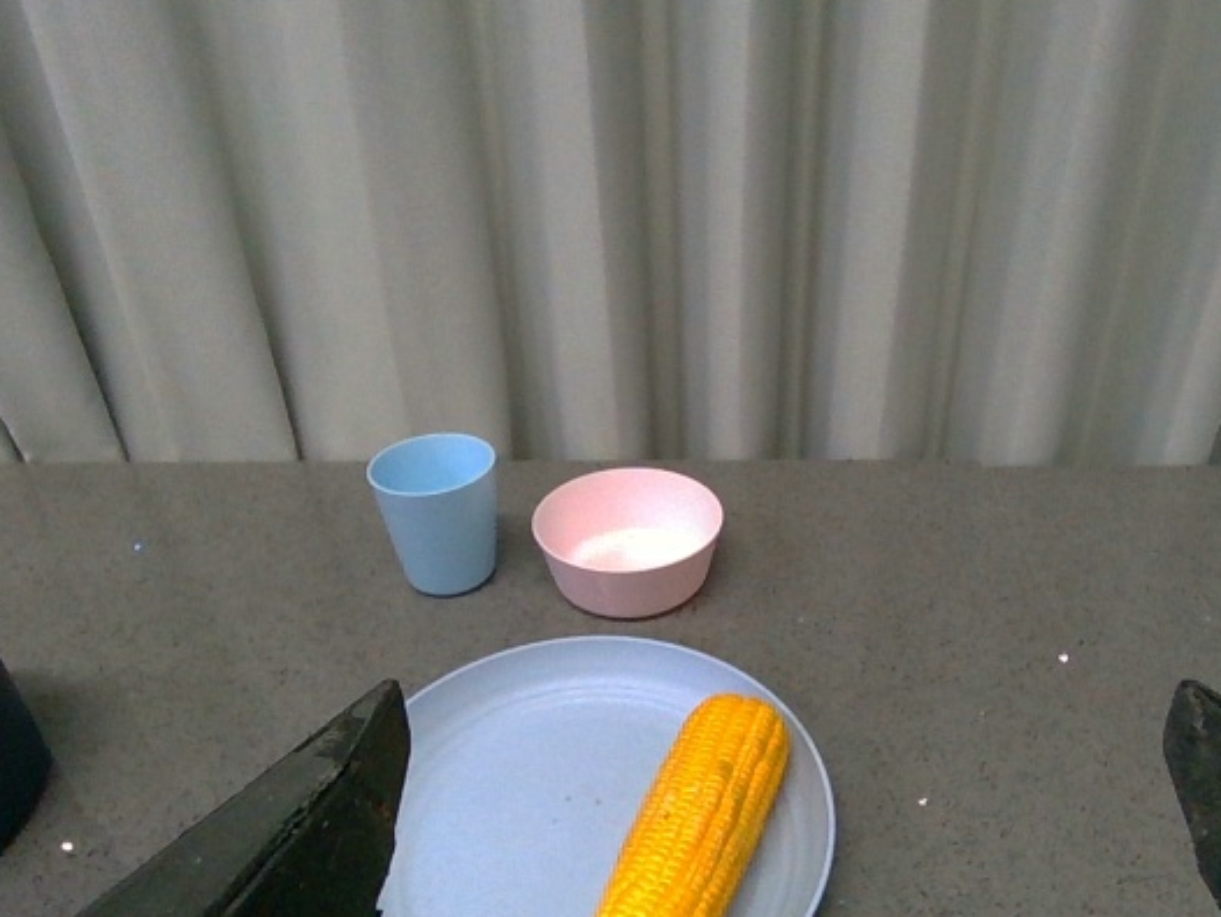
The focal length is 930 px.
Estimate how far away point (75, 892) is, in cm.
40.3
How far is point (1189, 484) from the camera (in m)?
0.70
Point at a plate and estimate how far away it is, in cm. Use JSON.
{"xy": [544, 739], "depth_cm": 46.7}
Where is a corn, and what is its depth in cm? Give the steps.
Location: (699, 822)
Endpoints: (628, 839), (736, 888)
Apparent size = √((736 - 628)² + (888 - 839)²) = 119 px
Real size ≈ 4.6 cm
Depth = focal length · real size / apparent size = 930 · 4.6 / 119 = 35.9 cm
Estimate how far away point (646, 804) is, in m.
0.39
